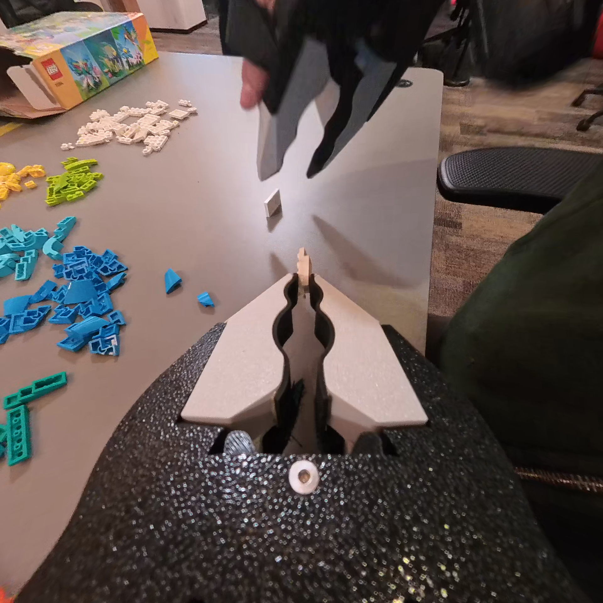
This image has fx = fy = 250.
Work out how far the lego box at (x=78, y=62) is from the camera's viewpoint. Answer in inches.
15.4 inches.
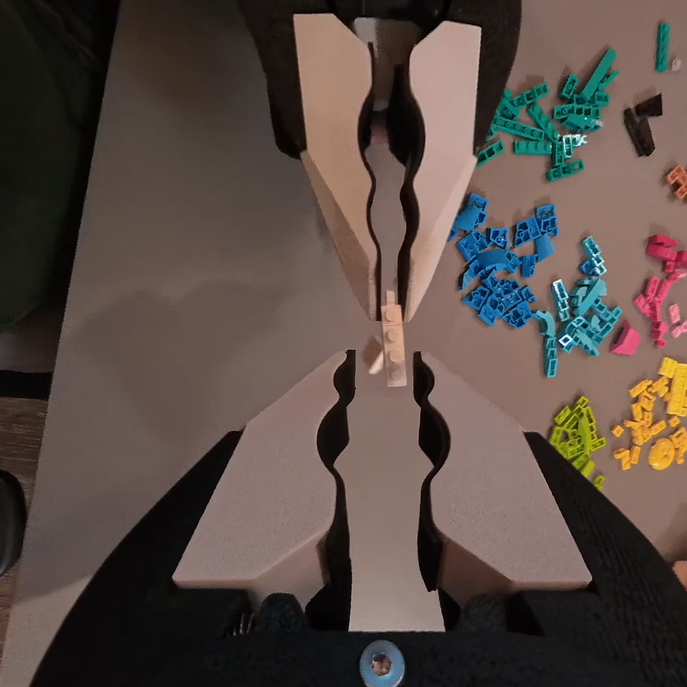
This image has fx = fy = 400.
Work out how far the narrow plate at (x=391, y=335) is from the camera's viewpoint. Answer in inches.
6.1 inches.
